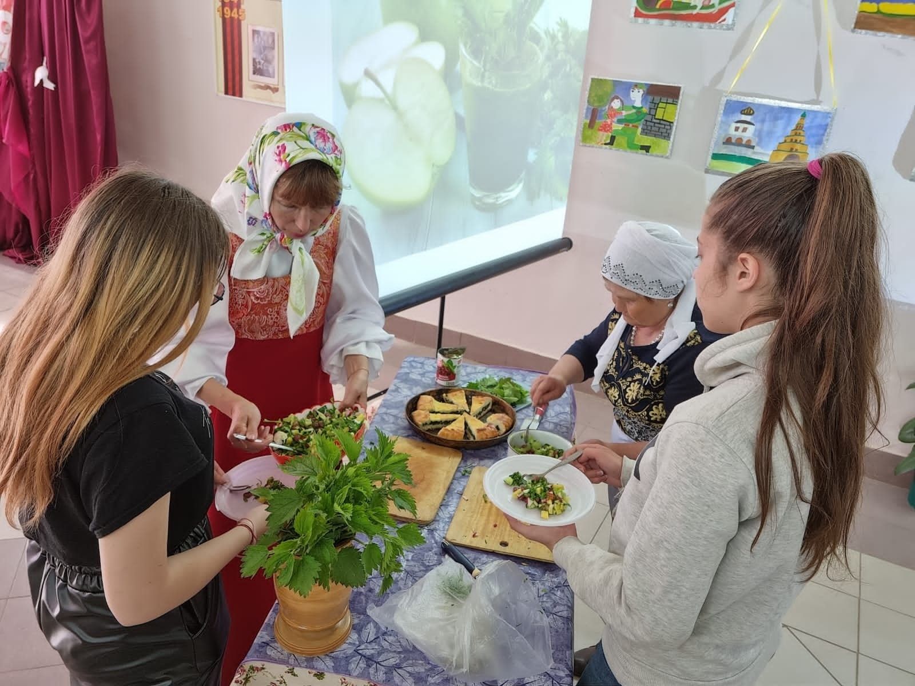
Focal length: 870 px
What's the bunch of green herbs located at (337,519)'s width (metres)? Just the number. 0.33
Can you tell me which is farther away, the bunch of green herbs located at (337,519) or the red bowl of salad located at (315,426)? red bowl of salad
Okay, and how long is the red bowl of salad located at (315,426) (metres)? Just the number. 0.22
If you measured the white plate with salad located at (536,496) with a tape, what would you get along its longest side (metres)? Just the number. 0.24
